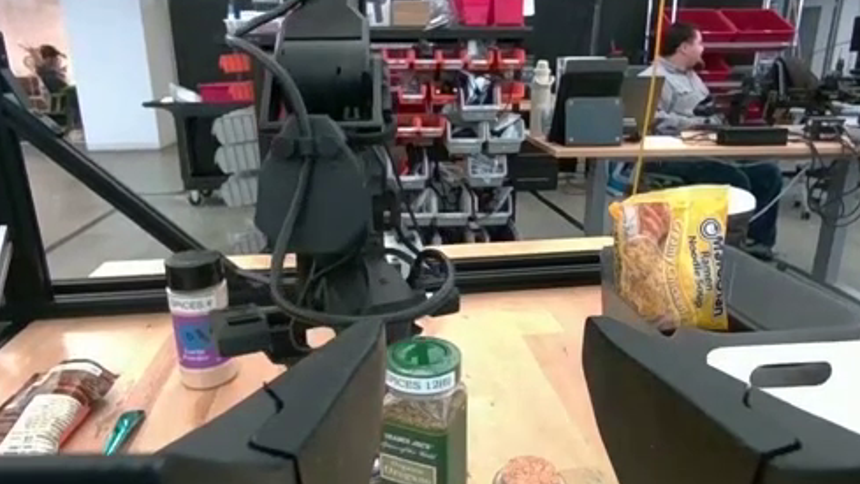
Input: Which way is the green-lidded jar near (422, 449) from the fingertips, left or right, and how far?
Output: 1.4 centimetres to the left
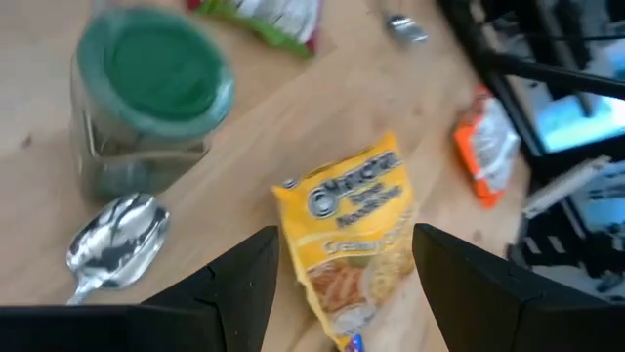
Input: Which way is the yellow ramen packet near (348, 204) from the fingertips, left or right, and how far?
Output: 1.3 centimetres to the right
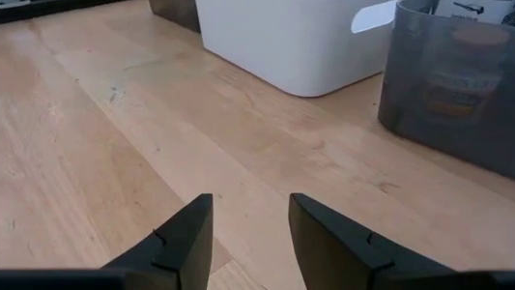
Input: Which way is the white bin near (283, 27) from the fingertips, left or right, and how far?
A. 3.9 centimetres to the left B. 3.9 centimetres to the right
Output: B
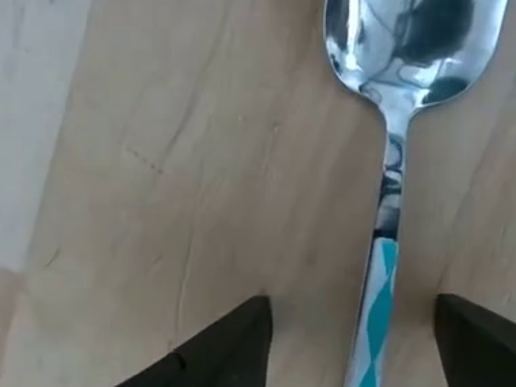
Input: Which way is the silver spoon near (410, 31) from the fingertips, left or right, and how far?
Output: 1.1 centimetres to the right
